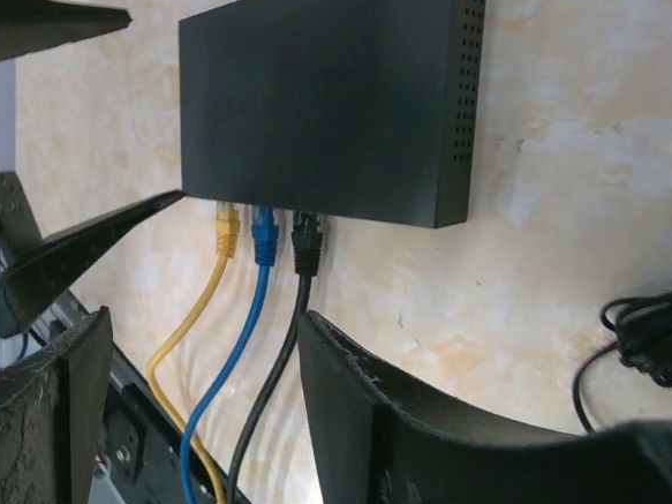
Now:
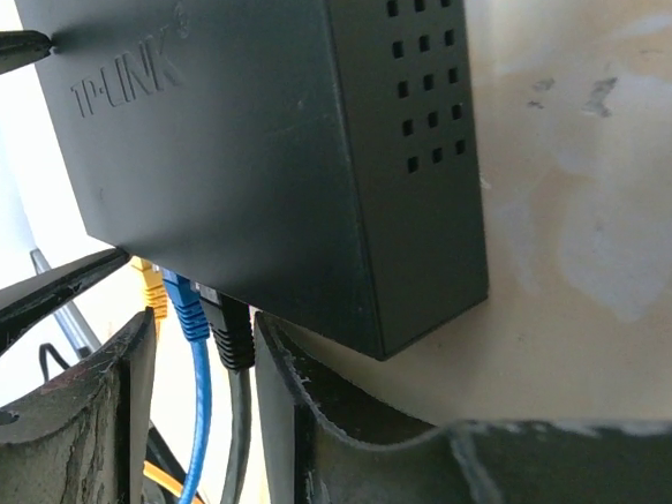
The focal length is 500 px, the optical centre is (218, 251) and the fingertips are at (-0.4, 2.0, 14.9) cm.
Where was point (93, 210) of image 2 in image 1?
[201, 177]
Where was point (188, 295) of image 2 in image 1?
[272, 234]
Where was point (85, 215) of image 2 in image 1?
[188, 180]
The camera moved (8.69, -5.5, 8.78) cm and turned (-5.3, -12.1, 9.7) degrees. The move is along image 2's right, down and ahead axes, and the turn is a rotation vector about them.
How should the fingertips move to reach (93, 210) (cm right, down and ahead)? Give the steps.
Match in image 1: (201, 177)
Lens distortion: small
With the camera's turn undone = (201, 177) rotated by (5.3, 12.1, -9.7) degrees = (291, 123)
Parallax in x = 291 - 93 = 198 px
Pixels from centre = 291 - 218 = 73 px
Depth = (focal length * move right - pixels from centre * move ahead) / parallax = (500 * 8.69 - 73 * 8.78) / 198 = (4345 - 640.94) / 198 = 3704.06 / 198 = 18.7 cm
Right of the camera = (x - centre x) * depth / focal length = (93 - 218) * 18.7 / 500 = -4.7 cm
Down from the camera = (y - centre y) * depth / focal length = (210 - 251) * 18.7 / 500 = -1.5 cm
Offset = (right, down, depth) - fingertips = (-4.7, -1.5, 18.7) - (-0.4, 2.0, 14.9) = (-4.3, -3.5, 3.8) cm
Between the fingers? no
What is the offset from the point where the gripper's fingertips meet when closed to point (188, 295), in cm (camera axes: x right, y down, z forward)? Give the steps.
Match in image 1: (272, 234)
Lens distortion: small
With the camera's turn undone = (272, 234) rotated by (5.3, 12.1, -9.7) degrees = (376, 167)
Parallax in x = 376 - 188 = 188 px
Pixels from centre = 376 - 218 = 158 px
Depth = (focal length * move right - pixels from centre * move ahead) / parallax = (500 * 8.69 - 158 * 8.78) / 188 = (4345 - 1387.24) / 188 = 2957.76 / 188 = 15.7 cm
Right of the camera = (x - centre x) * depth / focal length = (188 - 218) * 15.7 / 500 = -0.9 cm
Down from the camera = (y - centre y) * depth / focal length = (295 - 251) * 15.7 / 500 = 1.4 cm
Offset = (right, down, depth) - fingertips = (-0.9, 1.4, 15.7) - (-0.4, 2.0, 14.9) = (-0.5, -0.6, 0.8) cm
Between the fingers? maybe
